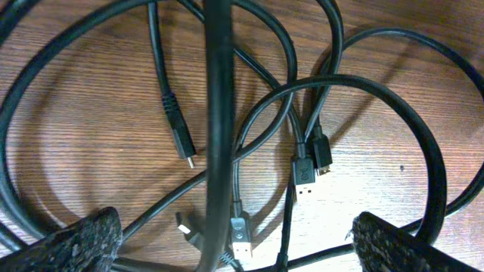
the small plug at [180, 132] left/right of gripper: left
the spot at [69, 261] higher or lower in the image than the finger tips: lower
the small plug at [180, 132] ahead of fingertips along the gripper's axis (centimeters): 6.4
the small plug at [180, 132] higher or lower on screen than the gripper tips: higher
